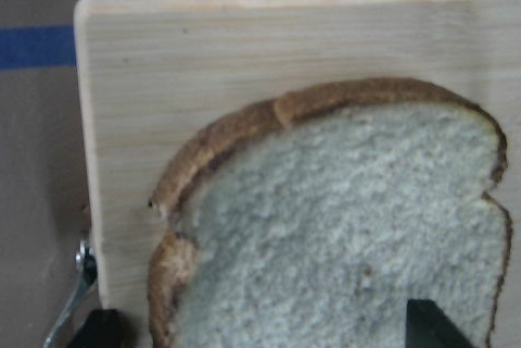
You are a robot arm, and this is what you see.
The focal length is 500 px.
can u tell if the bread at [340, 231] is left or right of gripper right
